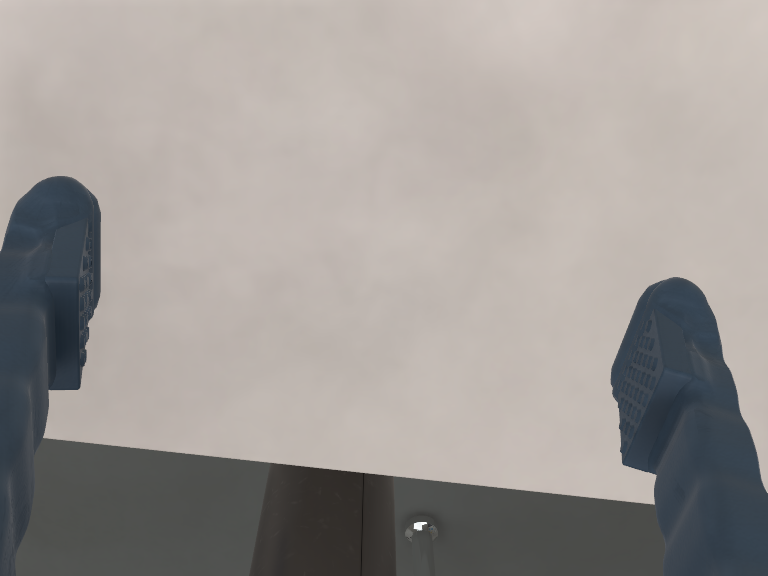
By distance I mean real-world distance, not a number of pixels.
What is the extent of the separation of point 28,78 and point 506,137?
17.9cm

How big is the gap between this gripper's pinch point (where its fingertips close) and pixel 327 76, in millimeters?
122

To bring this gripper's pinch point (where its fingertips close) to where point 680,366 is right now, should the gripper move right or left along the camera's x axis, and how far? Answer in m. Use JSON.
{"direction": "right", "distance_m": 0.061}

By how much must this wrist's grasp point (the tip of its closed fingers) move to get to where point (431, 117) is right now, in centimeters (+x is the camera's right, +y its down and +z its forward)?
(2.1, -6.4, 10.0)

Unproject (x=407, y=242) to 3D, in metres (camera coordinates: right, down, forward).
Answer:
(0.010, -0.019, 0.302)

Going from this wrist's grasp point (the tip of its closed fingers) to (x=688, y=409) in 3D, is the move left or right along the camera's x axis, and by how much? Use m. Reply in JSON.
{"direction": "right", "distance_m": 0.060}

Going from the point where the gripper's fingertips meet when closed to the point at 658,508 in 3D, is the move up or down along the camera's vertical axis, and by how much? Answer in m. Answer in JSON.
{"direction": "down", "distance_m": 0.041}

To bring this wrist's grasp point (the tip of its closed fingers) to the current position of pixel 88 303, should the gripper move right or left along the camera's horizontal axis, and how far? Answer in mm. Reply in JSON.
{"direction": "left", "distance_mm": 58}

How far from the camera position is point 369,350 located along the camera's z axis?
12.88 inches

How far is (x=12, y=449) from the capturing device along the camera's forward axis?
9.8 centimetres

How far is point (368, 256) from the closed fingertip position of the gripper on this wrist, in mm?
129

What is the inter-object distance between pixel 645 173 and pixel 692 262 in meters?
0.05

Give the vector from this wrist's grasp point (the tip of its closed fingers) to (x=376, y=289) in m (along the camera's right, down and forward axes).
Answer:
(0.000, 0.001, 0.136)

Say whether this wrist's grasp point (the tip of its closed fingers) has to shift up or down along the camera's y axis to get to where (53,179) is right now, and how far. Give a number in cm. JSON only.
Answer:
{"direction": "up", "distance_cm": 2.2}

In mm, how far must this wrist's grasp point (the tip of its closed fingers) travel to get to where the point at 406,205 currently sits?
122

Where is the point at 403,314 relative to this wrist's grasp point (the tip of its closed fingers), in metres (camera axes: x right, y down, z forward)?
(0.011, 0.012, 0.142)

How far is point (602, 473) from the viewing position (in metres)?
0.36

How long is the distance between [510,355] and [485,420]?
0.124 ft

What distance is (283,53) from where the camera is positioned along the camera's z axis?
0.872 ft

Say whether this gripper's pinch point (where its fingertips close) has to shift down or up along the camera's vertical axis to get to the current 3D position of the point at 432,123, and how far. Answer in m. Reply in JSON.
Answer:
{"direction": "up", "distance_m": 0.062}
